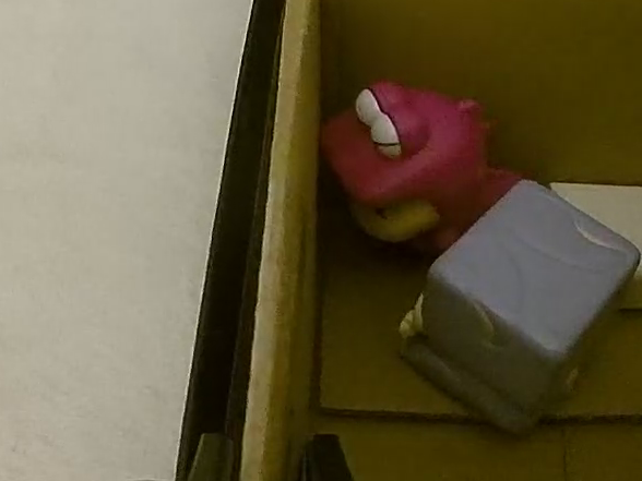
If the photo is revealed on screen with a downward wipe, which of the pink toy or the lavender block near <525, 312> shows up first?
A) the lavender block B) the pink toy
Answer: B)
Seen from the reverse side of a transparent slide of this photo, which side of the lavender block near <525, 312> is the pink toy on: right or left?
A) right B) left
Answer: A)
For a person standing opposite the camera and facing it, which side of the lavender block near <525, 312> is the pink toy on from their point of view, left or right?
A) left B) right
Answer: B)
